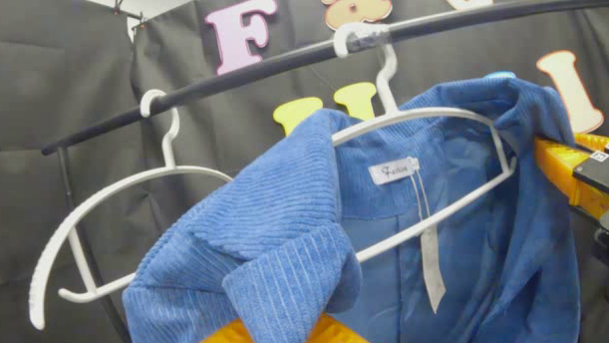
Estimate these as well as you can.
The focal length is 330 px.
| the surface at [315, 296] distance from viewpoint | 11.3 centimetres |
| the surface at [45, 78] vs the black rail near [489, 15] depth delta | 52.1 centimetres |
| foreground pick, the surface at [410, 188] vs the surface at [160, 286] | the surface at [160, 286] |
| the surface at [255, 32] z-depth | 101.9 centimetres |
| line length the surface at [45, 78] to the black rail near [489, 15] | 114.4 centimetres |
